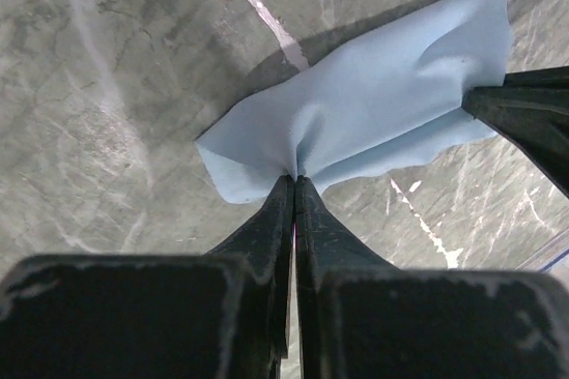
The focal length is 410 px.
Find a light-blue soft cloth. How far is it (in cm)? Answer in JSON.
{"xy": [374, 110], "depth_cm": 16.5}
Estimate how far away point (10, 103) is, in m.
0.11
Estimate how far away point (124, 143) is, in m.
0.14
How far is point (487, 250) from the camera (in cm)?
34.8
